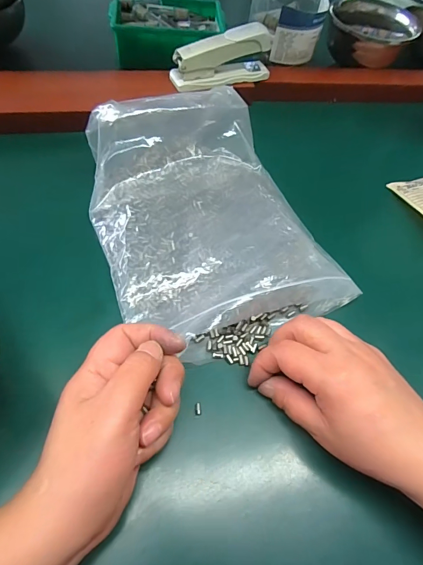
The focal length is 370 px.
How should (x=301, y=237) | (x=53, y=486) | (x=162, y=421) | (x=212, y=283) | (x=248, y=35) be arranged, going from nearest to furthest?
(x=53, y=486) → (x=162, y=421) → (x=212, y=283) → (x=301, y=237) → (x=248, y=35)

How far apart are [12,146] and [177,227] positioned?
0.252 metres

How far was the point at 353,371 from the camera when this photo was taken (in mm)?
220

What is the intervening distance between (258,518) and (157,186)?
28.7 centimetres

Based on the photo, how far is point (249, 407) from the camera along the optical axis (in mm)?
266

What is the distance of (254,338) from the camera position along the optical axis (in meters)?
0.292

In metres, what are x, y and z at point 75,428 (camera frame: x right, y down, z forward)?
(-0.068, 0.072, 0.182)

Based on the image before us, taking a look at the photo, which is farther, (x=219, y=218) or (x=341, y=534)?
(x=219, y=218)

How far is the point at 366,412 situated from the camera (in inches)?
8.35

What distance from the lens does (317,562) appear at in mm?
217

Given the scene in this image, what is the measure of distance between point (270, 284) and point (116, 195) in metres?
0.169

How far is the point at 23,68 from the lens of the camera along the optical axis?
0.531 m

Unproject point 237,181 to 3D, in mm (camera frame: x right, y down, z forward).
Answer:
(27, -105, 382)

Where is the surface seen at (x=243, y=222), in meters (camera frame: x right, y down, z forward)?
(0.031, -0.058, 0.358)

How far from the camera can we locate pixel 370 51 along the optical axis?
501 millimetres

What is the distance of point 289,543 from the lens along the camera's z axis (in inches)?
8.75

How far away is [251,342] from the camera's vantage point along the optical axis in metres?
0.290

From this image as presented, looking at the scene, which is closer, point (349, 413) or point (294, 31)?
point (349, 413)

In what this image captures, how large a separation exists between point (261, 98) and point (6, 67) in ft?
1.169

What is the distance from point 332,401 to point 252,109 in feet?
1.295

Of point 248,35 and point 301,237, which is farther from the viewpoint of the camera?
point 248,35

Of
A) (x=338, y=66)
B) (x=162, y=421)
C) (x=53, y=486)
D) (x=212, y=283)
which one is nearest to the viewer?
(x=53, y=486)

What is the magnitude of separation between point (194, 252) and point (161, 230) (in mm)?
38
